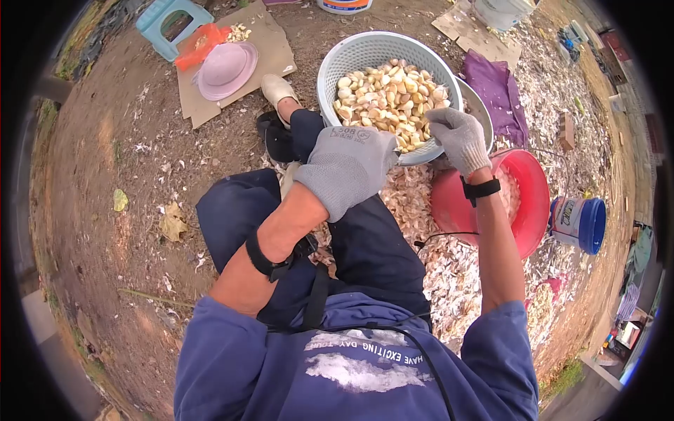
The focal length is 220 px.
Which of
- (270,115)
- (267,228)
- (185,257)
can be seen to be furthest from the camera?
(185,257)

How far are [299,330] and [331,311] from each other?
0.08 m

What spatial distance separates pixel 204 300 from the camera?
24.6 cm

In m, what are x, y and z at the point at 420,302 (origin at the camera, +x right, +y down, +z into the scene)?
(0.174, 0.191, 0.425)

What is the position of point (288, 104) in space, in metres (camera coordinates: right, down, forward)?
(-0.174, -0.365, 0.639)

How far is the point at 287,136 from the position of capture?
0.70m

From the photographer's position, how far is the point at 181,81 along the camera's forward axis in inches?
26.09

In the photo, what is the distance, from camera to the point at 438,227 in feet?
2.54

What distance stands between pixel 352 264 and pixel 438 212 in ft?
1.52

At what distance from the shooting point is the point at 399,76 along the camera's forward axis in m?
0.38

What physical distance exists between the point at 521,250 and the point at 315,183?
0.68 m

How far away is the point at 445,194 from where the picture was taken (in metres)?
0.67

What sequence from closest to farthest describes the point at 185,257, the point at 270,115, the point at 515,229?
the point at 515,229
the point at 270,115
the point at 185,257

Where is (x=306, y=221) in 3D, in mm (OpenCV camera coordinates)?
(-36, 7, 222)

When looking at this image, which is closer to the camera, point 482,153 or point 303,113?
point 482,153

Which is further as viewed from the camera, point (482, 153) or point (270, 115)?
point (270, 115)

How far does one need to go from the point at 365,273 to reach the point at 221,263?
27.1cm

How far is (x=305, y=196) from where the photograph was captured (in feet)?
0.72

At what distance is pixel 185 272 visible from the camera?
795mm

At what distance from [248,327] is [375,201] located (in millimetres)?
316

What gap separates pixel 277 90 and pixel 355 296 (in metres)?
0.68

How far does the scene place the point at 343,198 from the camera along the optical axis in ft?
0.72
